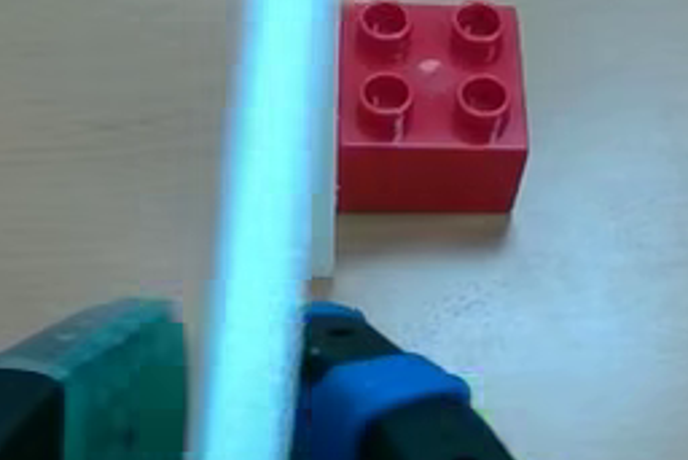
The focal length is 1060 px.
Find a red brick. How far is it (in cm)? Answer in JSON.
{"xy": [431, 108], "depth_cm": 18.0}
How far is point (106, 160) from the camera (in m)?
0.20
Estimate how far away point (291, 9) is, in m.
0.11
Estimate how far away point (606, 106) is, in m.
0.20
